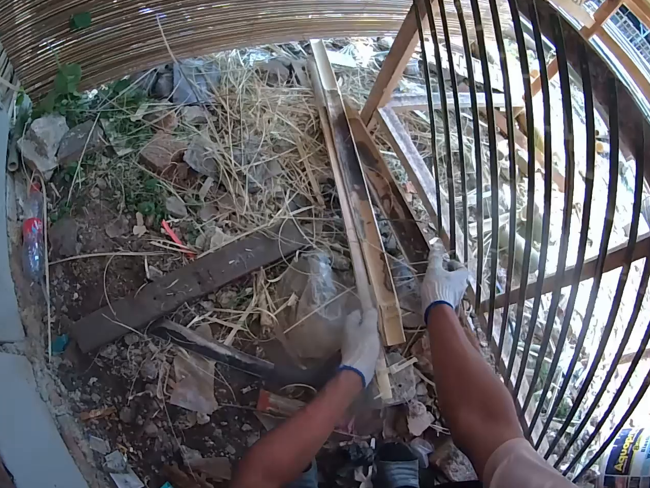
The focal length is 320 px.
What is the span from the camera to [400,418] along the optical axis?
1.937 ft

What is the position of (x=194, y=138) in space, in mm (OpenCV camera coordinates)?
(-308, -242, 663)

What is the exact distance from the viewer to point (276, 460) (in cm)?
34.5

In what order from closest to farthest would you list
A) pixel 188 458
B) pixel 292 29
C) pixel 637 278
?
pixel 188 458
pixel 292 29
pixel 637 278

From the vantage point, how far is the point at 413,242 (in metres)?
0.723

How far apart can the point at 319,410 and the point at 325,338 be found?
0.648 feet

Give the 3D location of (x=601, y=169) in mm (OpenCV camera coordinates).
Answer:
(1520, -420, 1219)

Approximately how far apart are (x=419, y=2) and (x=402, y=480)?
99.0cm

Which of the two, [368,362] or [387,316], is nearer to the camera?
[368,362]

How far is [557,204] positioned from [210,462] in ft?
4.587

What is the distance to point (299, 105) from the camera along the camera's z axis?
80.3cm

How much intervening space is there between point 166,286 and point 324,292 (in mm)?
307

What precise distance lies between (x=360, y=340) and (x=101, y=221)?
1.941 feet

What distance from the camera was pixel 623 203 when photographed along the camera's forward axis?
1.175 m

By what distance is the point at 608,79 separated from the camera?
259 mm

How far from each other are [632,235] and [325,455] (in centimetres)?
65.5

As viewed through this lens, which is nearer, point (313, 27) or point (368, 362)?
point (368, 362)

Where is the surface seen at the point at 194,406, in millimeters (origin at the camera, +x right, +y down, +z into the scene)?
(-253, 304, 504)

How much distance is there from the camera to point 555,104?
49.68 inches

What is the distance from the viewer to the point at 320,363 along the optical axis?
0.573 m

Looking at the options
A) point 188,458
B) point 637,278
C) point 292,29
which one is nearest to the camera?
point 188,458

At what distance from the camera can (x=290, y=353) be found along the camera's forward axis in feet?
1.941
